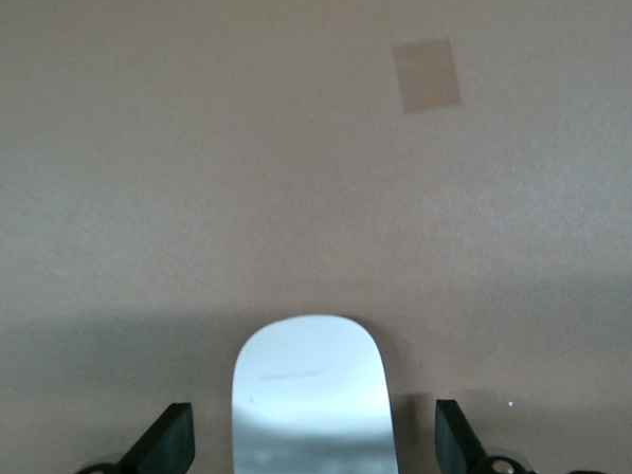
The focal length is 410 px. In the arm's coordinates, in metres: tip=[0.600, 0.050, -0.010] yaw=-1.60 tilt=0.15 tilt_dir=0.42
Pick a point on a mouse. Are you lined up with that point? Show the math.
Mouse: pixel (313, 414)
Spot straight below the gripper: (316, 409)
Error right in the picture ≈ 0.002 m
Error up in the picture ≈ 0.004 m
Picture right, in the arm's axes = (cos(yaw), sin(yaw)) = (cos(-1.60), sin(-1.60)) = (-0.029, -1.000)
Picture up, in the arm's axes = (-sin(yaw), cos(yaw)) = (1.000, -0.029)
Move = error right × picture right + error up × picture up = 0.002 × (-0.029, -1.000) + 0.004 × (1.000, -0.029) = (0.004, -0.002) m
New position = tip + move = (0.600, 0.050) + (0.004, -0.002) = (0.604, 0.048) m
Length of the move = √(0.004² + (-0.002)²) = 0.004 m
Lined up (within 0.02 m)? 0.004 < 0.02, so yes
